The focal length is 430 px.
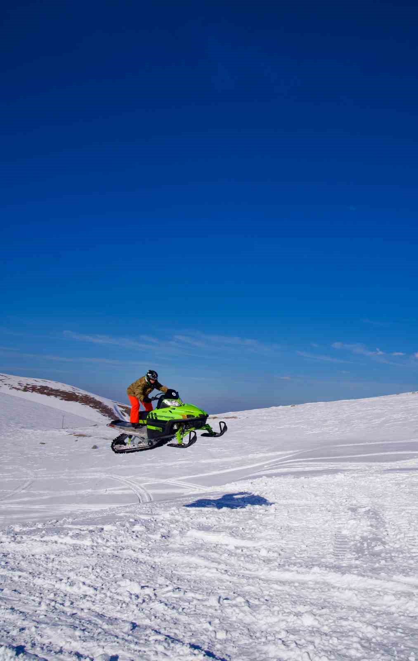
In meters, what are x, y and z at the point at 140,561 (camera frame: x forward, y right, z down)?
(6.59, -1.06, 3.56)

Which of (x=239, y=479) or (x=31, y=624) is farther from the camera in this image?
(x=239, y=479)

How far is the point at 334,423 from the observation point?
2562cm

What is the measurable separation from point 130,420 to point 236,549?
2.77 meters

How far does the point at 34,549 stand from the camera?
23.5 feet

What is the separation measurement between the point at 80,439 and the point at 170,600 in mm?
24058

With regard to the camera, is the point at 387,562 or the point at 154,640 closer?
the point at 154,640

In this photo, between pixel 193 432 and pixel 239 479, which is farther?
pixel 239 479

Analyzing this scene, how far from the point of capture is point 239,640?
4.23 m

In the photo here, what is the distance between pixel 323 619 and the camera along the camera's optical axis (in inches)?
183

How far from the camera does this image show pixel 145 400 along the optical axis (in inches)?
274

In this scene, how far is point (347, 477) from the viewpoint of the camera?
13141 millimetres

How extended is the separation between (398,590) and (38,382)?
54.5 m

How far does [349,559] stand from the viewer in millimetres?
6523

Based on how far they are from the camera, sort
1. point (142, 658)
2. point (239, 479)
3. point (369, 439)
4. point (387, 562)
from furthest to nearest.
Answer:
point (369, 439) > point (239, 479) > point (387, 562) > point (142, 658)

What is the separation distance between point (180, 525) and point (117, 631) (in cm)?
416

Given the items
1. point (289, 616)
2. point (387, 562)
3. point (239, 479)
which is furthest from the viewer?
point (239, 479)

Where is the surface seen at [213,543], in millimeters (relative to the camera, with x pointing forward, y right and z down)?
(7484, 72, 3727)

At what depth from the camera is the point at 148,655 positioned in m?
3.96

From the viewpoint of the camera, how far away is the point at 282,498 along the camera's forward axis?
35.9 feet

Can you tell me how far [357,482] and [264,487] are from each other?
8.79 ft

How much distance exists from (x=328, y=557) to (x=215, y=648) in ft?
10.3

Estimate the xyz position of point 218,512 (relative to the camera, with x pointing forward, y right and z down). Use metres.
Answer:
(9.45, 0.22, 4.02)
